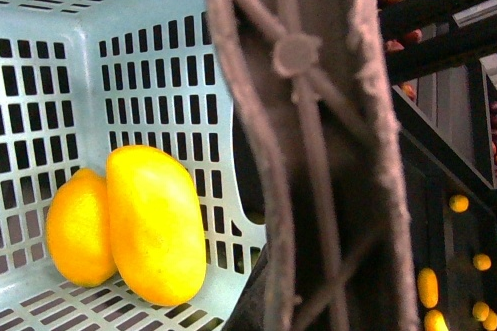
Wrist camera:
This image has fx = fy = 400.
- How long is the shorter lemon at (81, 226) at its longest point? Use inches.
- I'd put the shorter lemon at (81, 226) at 3.1 in.
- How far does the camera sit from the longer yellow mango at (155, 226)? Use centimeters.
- It's about 26.3 cm away.
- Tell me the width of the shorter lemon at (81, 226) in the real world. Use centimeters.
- Best guess: 4.6 cm.
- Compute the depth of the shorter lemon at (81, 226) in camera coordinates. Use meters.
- That's 0.273 m.
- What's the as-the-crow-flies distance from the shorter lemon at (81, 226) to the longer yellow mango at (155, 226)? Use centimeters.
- approx 5.4 cm
